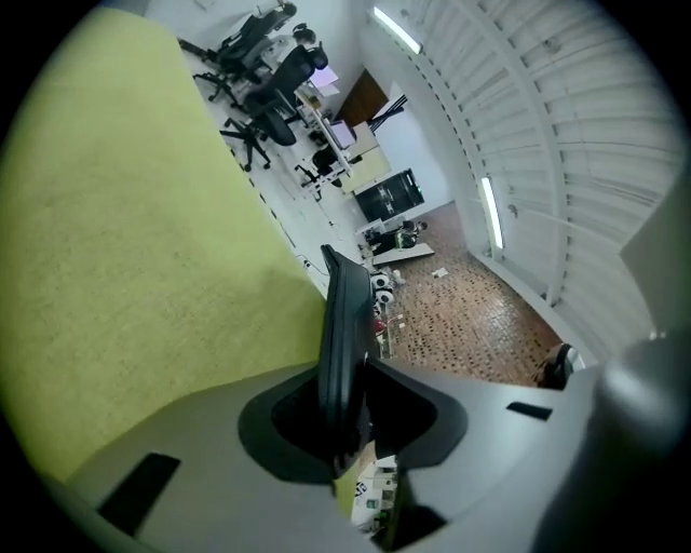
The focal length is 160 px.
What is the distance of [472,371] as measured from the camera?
1.592m

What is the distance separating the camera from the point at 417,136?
486.0 cm

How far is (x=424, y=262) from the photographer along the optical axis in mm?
4061

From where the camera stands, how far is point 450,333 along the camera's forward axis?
2.207 meters

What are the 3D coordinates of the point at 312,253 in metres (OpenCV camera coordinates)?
(-0.383, -0.281, 1.751)

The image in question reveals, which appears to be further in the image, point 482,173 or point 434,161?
point 434,161

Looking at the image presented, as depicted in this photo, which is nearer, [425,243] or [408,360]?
[408,360]

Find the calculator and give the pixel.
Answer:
(342,336)

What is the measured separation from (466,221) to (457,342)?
2.556 metres

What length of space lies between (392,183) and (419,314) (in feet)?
19.661

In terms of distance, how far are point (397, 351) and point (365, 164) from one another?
512.3 centimetres

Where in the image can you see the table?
(130, 248)

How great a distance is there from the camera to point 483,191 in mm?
2253

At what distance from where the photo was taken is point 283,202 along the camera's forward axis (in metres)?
1.556

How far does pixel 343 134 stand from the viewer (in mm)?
1609

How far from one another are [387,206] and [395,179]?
1244 millimetres

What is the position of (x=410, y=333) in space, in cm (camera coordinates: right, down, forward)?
(108.7, 93.7, 263.9)

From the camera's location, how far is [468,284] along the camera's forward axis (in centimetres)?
272.7

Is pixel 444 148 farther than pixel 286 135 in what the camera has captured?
Yes
